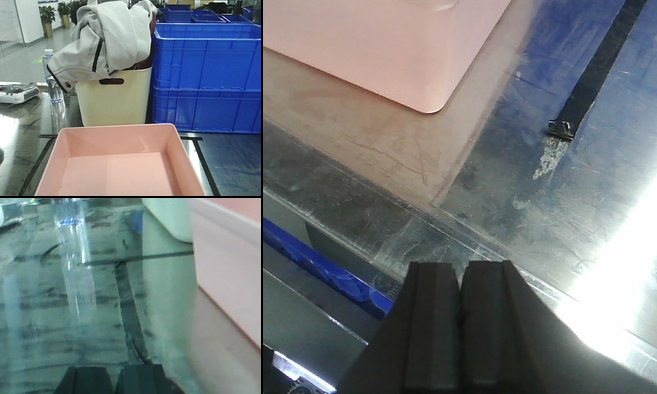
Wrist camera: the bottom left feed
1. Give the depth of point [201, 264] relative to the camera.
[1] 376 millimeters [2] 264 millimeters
[1] 376 millimeters
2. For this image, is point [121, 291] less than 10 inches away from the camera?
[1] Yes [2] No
[2] No
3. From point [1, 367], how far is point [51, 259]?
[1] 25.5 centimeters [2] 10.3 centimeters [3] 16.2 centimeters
[1] 25.5 centimeters
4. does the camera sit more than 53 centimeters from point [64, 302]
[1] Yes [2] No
[2] No
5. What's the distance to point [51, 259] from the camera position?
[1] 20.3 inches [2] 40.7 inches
[1] 20.3 inches
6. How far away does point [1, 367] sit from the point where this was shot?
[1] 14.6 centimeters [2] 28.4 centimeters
[2] 28.4 centimeters
